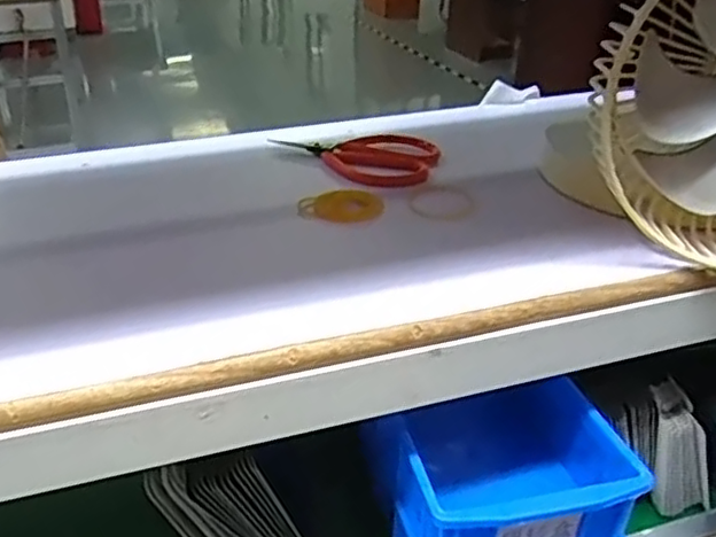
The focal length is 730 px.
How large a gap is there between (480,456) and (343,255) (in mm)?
180

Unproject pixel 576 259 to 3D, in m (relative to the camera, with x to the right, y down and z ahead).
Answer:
(0.133, -0.005, 0.455)

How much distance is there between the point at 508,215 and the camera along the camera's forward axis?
0.499 m

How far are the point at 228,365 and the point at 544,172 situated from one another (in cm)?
31.1

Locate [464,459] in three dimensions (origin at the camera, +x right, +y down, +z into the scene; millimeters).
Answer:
(74, 134, 519)

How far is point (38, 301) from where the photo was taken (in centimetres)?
40.1

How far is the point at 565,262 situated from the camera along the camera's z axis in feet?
1.488

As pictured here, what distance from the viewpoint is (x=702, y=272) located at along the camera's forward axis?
44.1cm

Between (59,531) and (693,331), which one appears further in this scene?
(59,531)

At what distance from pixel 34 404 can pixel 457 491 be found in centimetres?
28.8

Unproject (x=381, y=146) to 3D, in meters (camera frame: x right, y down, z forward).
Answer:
(0.018, -0.095, 0.568)

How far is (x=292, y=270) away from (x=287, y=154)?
140mm

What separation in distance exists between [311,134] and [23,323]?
30.4cm

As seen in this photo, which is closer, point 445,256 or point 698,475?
point 445,256

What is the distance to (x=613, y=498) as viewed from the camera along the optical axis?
42.8 cm

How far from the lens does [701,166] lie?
0.425 metres

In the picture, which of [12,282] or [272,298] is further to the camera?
[272,298]

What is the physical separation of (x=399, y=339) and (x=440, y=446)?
17.5cm

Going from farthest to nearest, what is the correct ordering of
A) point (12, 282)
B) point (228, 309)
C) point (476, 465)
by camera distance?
1. point (476, 465)
2. point (228, 309)
3. point (12, 282)

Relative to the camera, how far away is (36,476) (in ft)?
1.121

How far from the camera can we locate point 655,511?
0.580 m

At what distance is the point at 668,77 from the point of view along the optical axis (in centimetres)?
40.2

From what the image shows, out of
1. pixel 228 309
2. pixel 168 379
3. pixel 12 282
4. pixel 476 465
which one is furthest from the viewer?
pixel 476 465
